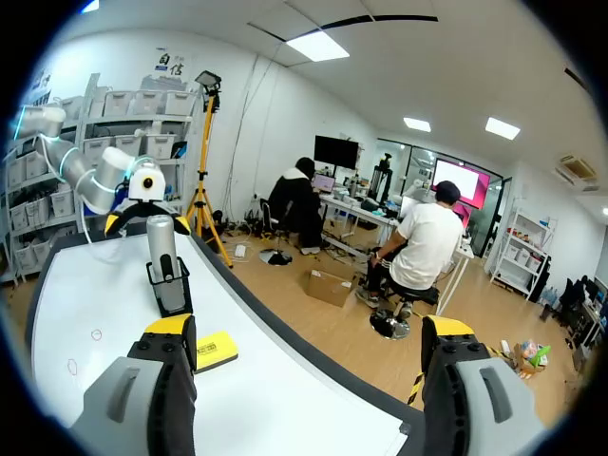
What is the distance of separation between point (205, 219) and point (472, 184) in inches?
108.96

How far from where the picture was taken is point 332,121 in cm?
368.7

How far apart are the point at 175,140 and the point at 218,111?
83.3 cm

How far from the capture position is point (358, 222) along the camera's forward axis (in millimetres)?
4259

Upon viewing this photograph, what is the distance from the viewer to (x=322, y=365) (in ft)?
0.967

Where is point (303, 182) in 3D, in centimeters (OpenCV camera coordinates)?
(-5.2, -47.4, 187.7)

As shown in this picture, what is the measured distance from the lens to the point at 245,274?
5.922 ft

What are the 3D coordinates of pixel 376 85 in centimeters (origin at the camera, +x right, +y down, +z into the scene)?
(113.9, -247.9, 255.8)

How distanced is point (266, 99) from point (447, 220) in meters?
2.827

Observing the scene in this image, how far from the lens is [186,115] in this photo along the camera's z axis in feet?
4.403

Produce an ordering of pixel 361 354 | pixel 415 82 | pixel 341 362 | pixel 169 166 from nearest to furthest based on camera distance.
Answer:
pixel 341 362 → pixel 361 354 → pixel 169 166 → pixel 415 82

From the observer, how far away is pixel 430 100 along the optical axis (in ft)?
7.729

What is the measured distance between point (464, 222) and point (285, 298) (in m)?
1.872

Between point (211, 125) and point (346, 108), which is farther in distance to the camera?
point (346, 108)

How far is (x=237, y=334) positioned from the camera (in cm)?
32.0

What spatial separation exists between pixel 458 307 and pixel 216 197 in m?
3.432

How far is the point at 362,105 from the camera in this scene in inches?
145.31

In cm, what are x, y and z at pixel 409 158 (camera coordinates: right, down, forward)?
(272.5, -200.4, 465.6)

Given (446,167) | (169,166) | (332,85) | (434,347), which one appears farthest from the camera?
(332,85)

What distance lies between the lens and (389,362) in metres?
1.087

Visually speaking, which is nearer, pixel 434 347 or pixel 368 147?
pixel 434 347

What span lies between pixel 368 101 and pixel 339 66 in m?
1.352
